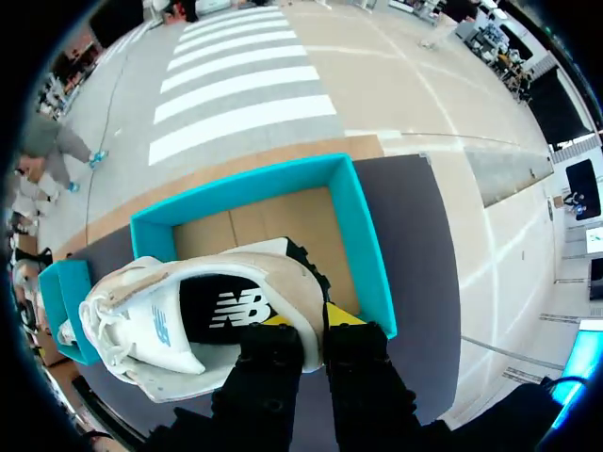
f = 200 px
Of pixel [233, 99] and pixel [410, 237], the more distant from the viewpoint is pixel [233, 99].
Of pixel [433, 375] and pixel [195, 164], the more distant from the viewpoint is pixel [195, 164].
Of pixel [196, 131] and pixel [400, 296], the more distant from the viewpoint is pixel [196, 131].
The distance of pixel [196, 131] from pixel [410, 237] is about 57.9 inches.
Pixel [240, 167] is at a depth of 45.1 inches.
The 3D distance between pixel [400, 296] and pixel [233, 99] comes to 63.6 inches.
